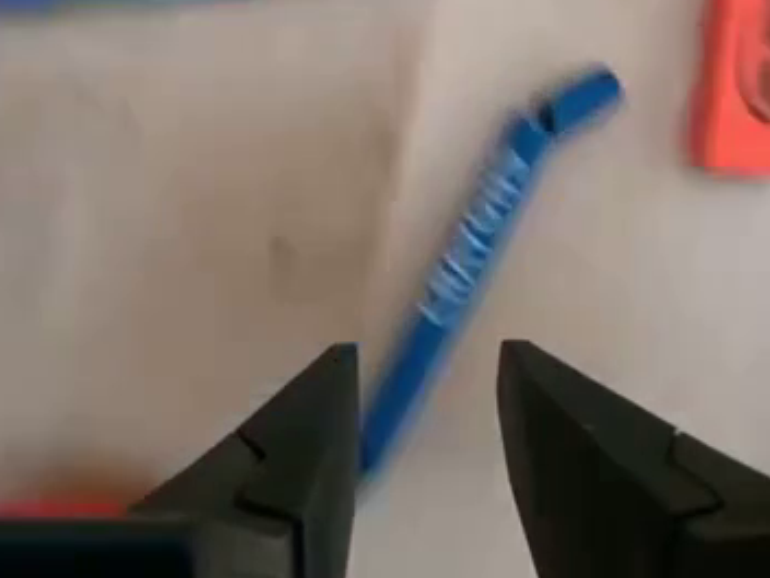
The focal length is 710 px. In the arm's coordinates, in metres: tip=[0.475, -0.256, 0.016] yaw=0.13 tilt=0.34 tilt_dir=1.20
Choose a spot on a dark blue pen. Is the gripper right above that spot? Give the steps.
Dark blue pen: at (475, 246)
Spot straight below the gripper: (401, 348)
Gap right in the image ≈ 0.013 m
Gap up in the image ≈ 0.018 m
Image right, in the arm's axes = (cos(yaw), sin(yaw)) = (cos(0.13), sin(0.13)) = (0.992, 0.130)
Image up, in the arm's axes = (-sin(yaw), cos(yaw)) = (-0.130, 0.992)
Move = gap right · image right + gap up · image up = 0.013 · (0.992, 0.130) + 0.018 · (-0.130, 0.992) = (0.011, 0.020) m
New position = tip + move = (0.475, -0.256) + (0.011, 0.020) = (0.486, -0.236) m
Length of the move = √(0.011² + 0.020²) = 0.023 m
Lined up (within 0.02 m)? 0.023 ≥ 0.02, so no
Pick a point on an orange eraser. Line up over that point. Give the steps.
Orange eraser: at (766, 47)
Spot straight below the gripper: (401, 348)
Gap right in the image ≈ 0.066 m
Gap up in the image ≈ 0.054 m
Image right, in the arm's axes = (cos(yaw), sin(yaw)) = (cos(0.13), sin(0.13)) = (0.992, 0.130)
Image up, in the arm's axes = (-sin(yaw), cos(yaw)) = (-0.130, 0.992)
Move = gap right · image right + gap up · image up = 0.066 · (0.992, 0.130) + 0.054 · (-0.130, 0.992) = (0.058, 0.062) m
New position = tip + move = (0.475, -0.256) + (0.058, 0.062) = (0.533, -0.194) m
Length of the move = √(0.058² + 0.062²) = 0.085 m
Lined up already (within 0.02 m)? 0.085 ≥ 0.02, so no
